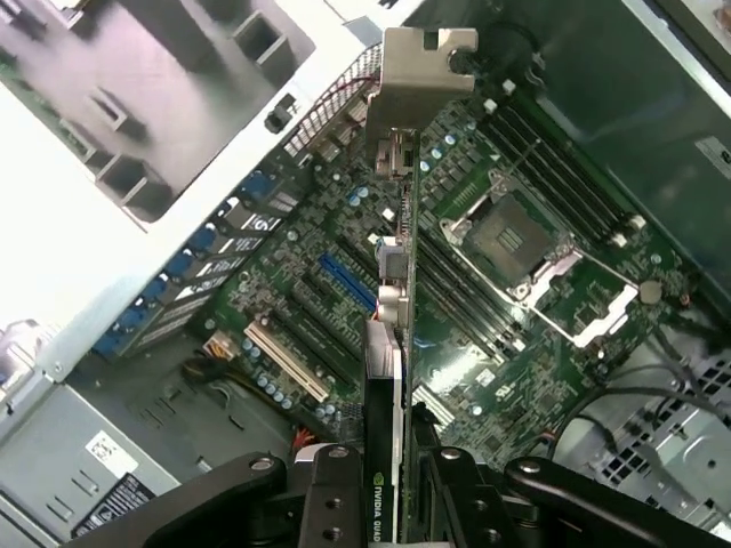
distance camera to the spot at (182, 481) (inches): 9.2
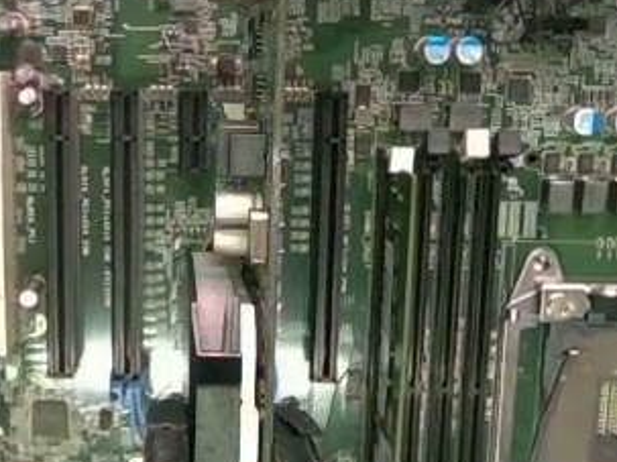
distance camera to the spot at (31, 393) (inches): 9.9
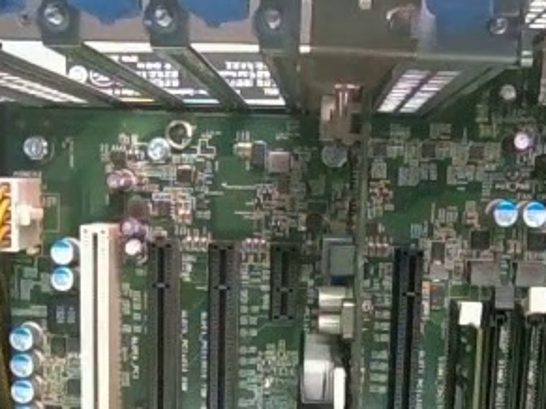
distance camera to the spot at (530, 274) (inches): 9.5
